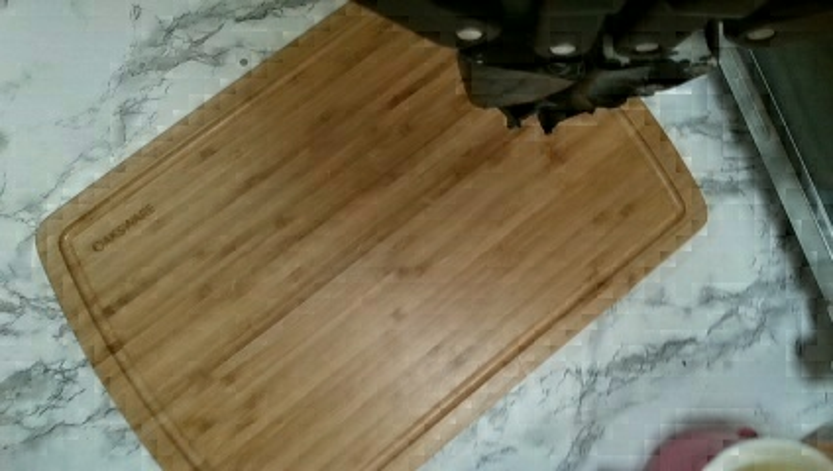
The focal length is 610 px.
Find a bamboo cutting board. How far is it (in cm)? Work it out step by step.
Location: (336, 260)
Edge pixels: (126, 417), (532, 127)
Size in the image = √((532 - 126)² + (417 - 127)²) = 499 px
Real size ≈ 34.6 cm
Depth = focal length · real size / size in the image = 610 · 34.6 / 499 = 42.3 cm
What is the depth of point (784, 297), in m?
0.452
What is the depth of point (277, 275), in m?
0.422
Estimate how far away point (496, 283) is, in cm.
42.7
